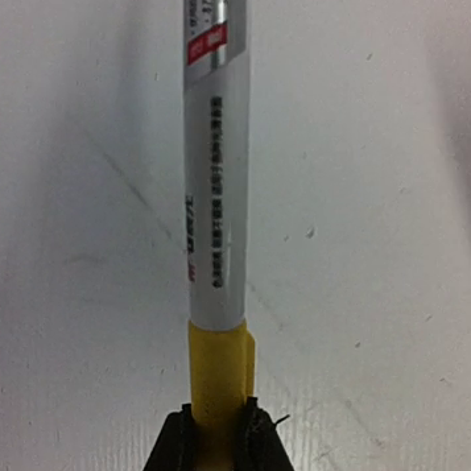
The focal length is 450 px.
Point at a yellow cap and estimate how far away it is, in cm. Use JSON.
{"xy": [220, 355], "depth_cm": 8.0}
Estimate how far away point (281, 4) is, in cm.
25.1
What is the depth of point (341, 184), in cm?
22.7
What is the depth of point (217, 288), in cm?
7.5
